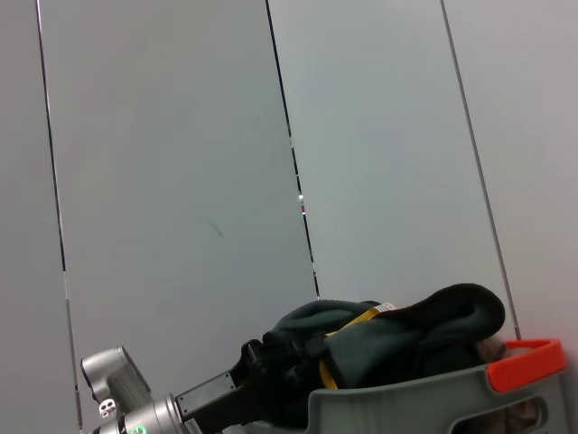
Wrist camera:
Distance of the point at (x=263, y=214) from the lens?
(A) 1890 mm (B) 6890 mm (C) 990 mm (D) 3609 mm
(C) 990 mm
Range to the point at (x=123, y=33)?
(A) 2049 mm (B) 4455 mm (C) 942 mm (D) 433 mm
(C) 942 mm
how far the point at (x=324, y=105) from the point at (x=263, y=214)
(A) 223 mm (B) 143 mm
(A) 223 mm
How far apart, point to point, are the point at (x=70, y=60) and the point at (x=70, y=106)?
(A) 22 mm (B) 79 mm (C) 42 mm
(B) 79 mm
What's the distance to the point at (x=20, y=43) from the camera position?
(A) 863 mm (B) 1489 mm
(A) 863 mm
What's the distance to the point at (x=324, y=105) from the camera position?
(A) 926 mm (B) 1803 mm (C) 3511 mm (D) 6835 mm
(A) 926 mm
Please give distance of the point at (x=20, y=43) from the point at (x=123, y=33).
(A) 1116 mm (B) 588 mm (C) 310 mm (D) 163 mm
(D) 163 mm
